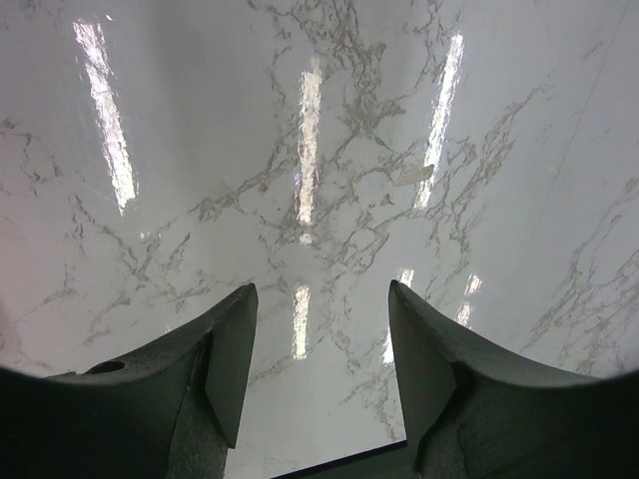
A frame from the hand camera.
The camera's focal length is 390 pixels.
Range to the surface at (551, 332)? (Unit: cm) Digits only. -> 38.0
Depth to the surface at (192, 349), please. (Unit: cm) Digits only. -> 8.4
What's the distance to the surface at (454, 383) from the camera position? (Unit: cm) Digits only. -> 7.4
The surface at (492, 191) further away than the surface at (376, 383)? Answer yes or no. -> no
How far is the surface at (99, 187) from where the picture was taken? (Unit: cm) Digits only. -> 17.8
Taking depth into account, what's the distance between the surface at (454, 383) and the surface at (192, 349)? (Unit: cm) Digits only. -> 5.4
